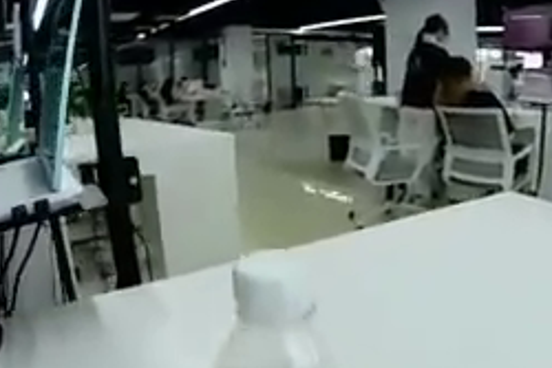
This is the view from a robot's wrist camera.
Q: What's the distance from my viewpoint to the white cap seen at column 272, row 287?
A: About 6.8 inches.
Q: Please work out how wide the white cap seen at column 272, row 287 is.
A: About 1.1 inches.
